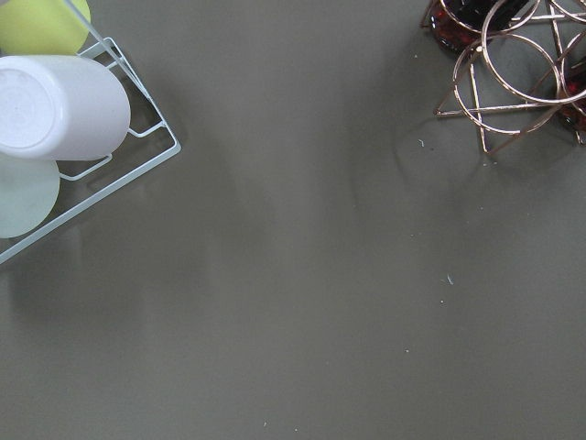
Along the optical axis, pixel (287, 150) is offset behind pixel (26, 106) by 16 cm.
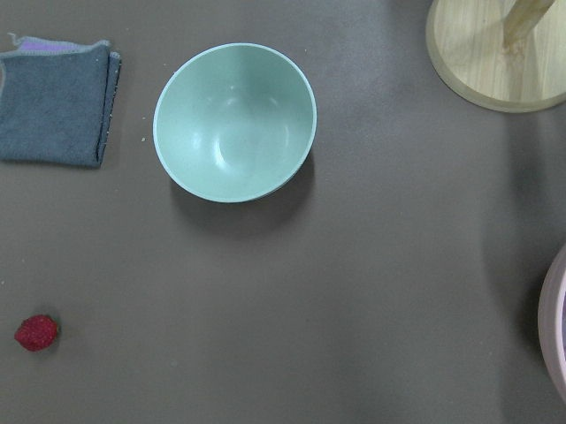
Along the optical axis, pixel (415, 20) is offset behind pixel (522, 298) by 5 cm.
